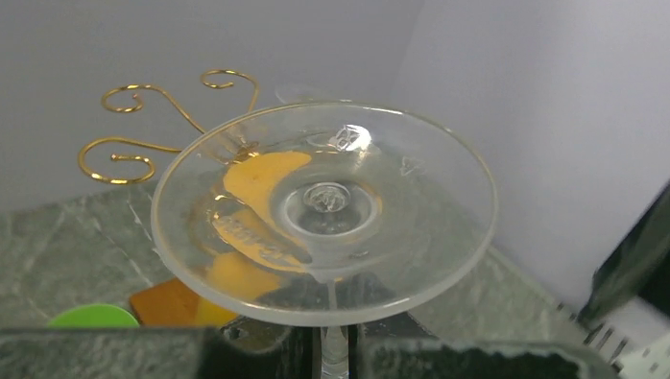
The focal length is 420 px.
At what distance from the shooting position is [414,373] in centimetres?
3.1

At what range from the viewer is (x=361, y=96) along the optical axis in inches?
40.33

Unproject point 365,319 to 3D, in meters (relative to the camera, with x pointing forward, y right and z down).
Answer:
(0.082, 0.006, 0.026)

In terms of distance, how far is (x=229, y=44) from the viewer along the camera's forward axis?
724 millimetres

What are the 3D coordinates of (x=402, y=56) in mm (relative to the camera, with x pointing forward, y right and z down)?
(1022, 167, -326)

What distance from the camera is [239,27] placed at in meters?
0.716

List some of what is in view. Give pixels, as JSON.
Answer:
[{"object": "stem", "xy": [334, 354]}]

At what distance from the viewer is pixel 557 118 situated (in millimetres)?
775

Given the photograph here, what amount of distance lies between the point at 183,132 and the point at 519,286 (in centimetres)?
72.2

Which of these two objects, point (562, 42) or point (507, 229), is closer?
point (562, 42)

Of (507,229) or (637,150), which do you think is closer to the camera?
(637,150)

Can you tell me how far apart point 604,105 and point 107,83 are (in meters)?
0.819

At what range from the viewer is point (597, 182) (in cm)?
74.5

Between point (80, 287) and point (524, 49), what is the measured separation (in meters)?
0.859

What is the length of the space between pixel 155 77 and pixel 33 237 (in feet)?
0.992

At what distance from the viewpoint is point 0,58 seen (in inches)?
21.43

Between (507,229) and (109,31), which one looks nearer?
(109,31)

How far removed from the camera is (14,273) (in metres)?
0.582
